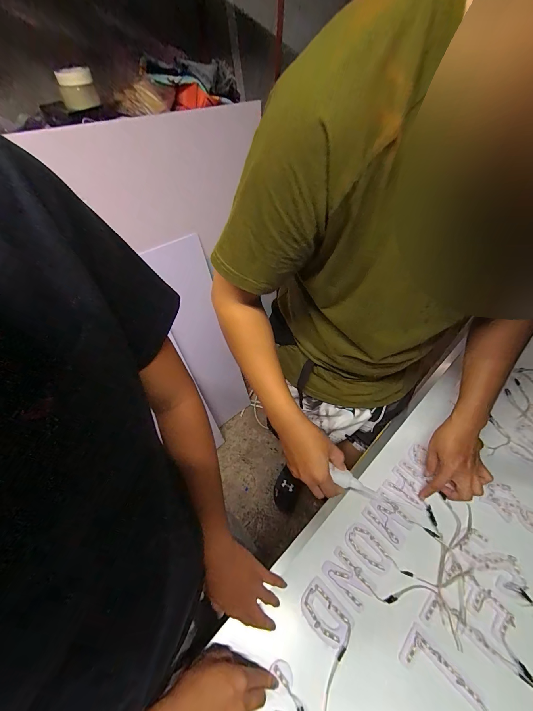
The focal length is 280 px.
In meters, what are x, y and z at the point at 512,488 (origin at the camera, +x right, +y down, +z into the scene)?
(0.508, 0.274, 0.579)

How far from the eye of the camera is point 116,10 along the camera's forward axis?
106.3 centimetres

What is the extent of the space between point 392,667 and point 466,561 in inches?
8.23

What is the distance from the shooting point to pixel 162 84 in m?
1.04

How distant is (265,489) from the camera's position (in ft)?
4.24

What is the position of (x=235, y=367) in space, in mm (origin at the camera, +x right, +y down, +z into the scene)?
(-148, 58, 1355)

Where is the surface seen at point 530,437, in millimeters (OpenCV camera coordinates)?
(613, 191, 652)

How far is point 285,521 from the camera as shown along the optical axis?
118.5cm

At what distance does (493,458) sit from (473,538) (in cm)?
19.0

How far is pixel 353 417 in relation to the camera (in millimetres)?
651

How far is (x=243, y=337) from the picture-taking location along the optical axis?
43.5 centimetres

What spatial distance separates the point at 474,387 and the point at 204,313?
1.00 meters

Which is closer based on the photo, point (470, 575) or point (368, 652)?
point (368, 652)

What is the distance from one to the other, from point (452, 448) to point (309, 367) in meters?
0.30

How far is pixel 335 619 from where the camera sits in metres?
0.45

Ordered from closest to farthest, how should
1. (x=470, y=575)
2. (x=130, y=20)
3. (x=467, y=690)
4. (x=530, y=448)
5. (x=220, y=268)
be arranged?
(x=220, y=268)
(x=467, y=690)
(x=470, y=575)
(x=530, y=448)
(x=130, y=20)

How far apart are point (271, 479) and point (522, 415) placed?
980mm

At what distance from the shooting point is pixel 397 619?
0.45m

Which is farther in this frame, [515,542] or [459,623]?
[515,542]

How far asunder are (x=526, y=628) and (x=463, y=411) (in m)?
0.34

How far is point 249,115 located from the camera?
92.3 cm

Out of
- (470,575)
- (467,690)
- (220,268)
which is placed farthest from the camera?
(470,575)

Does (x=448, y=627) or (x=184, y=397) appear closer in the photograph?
(x=184, y=397)
